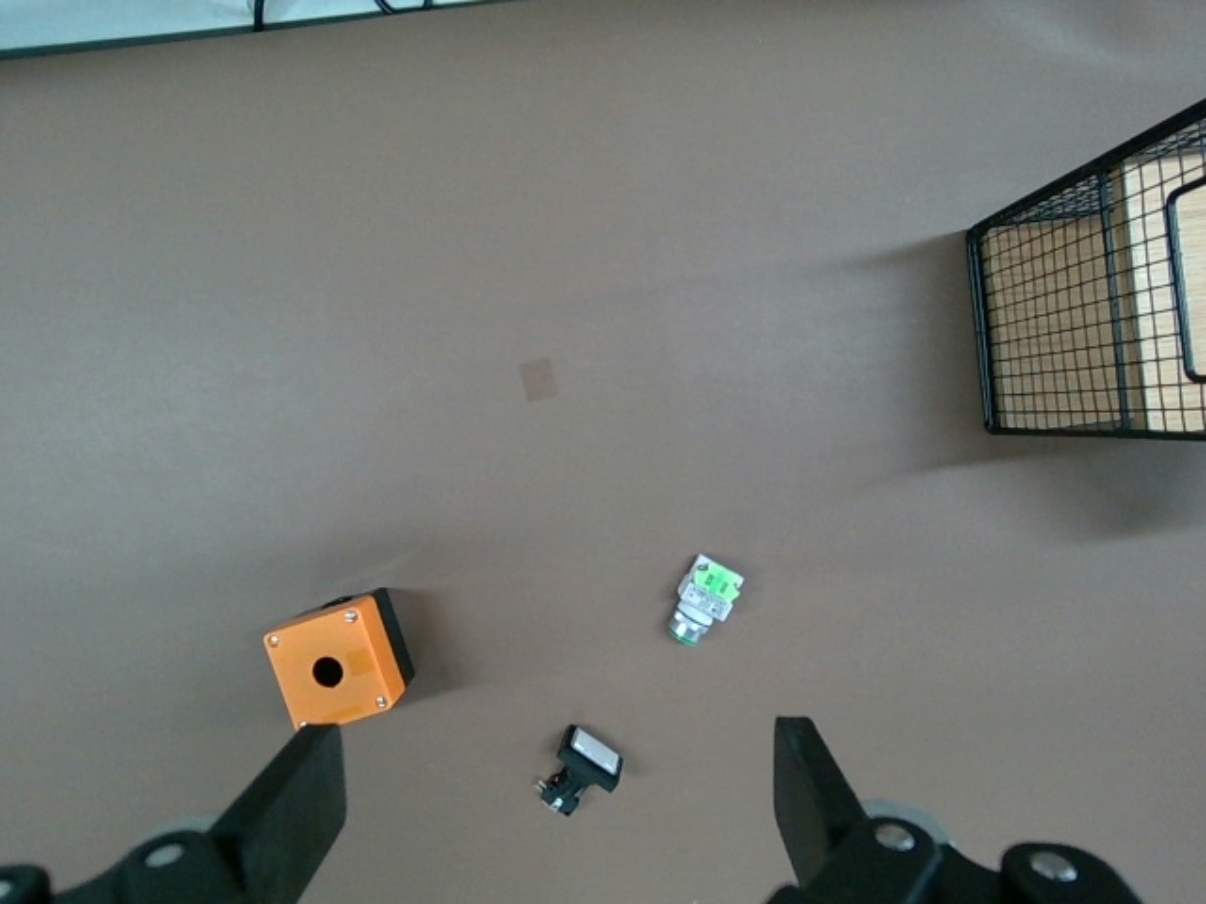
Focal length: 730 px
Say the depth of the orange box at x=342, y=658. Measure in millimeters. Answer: About 508 millimeters.
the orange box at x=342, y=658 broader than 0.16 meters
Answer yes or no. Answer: No
